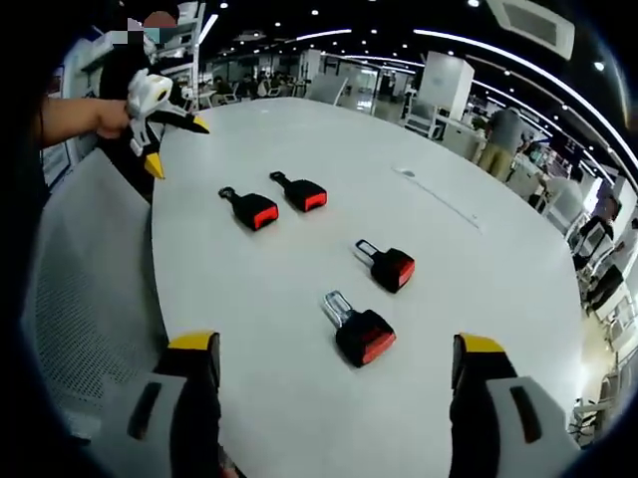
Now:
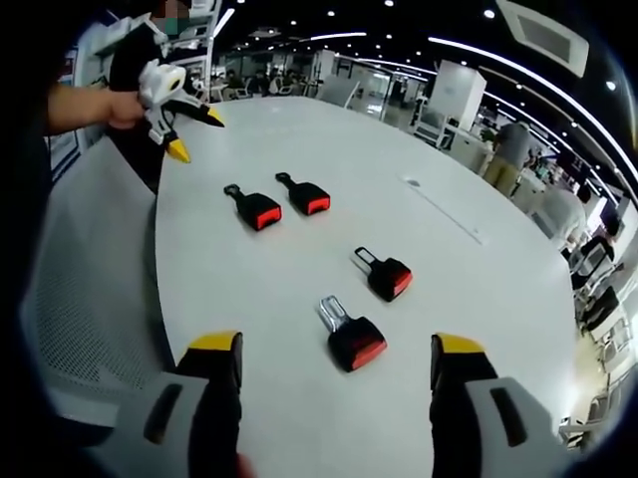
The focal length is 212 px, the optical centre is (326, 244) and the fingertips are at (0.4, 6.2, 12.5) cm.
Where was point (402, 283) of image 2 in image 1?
[406, 273]
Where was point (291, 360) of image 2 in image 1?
[298, 359]
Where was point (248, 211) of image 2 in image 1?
[245, 212]
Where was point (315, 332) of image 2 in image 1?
[321, 328]
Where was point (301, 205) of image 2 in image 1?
[298, 202]
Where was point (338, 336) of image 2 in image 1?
[345, 331]
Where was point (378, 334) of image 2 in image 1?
[386, 326]
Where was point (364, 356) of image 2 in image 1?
[373, 349]
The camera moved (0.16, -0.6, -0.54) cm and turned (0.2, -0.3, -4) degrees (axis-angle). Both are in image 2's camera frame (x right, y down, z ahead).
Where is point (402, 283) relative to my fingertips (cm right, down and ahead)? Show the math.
In image 1: (406, 273)
Lens distortion: small
Without the rotation = (406, 273) rotated by (-0.2, 0.3, 4) degrees = (405, 279)
Shift in y = 279 - 283 = -4 px, too small to triangulate
Estimated depth ~ 25.0 cm
Right of the camera ~ 9.5 cm
Down from the camera ~ 4.8 cm
Offset = (right, down, depth) - fingertips = (9.5, 4.8, 25.0) - (0.4, 6.2, 12.5) = (9.1, -1.4, 12.5) cm
Would the fingertips close on that exact spot? no
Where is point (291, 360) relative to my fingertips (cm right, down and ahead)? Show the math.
In image 1: (298, 359)
Lens distortion: too large to triangulate
Estimated depth ~ 19.3 cm
Right of the camera ~ -3.6 cm
Down from the camera ~ 12.0 cm
Offset = (right, down, depth) - fingertips = (-3.6, 12.0, 19.3) - (0.4, 6.2, 12.5) = (-4.0, 5.8, 6.8) cm
Would the fingertips close on that exact spot? no
